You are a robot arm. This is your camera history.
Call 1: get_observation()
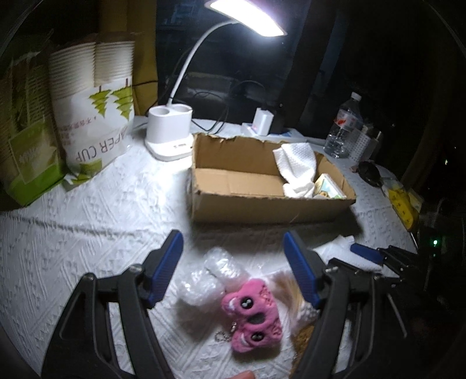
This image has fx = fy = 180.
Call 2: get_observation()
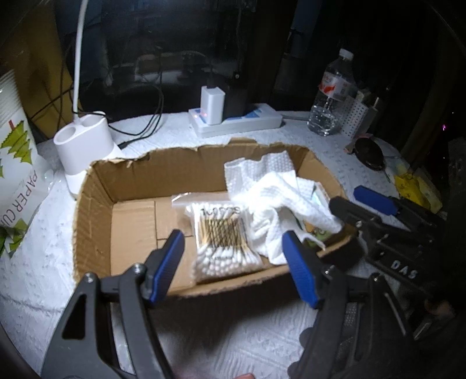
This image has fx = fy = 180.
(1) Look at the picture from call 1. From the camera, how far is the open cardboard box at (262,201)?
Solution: 7.9 inches.
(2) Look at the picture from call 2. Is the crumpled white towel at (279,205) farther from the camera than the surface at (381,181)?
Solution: No.
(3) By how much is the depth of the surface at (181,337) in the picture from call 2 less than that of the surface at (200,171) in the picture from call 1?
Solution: 7.1 inches.
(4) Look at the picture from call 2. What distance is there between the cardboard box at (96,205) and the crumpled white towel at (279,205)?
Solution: 7.3 inches.
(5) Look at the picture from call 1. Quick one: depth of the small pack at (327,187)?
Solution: 11.4 inches.
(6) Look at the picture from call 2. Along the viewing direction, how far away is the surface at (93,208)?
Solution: 5.4 inches.
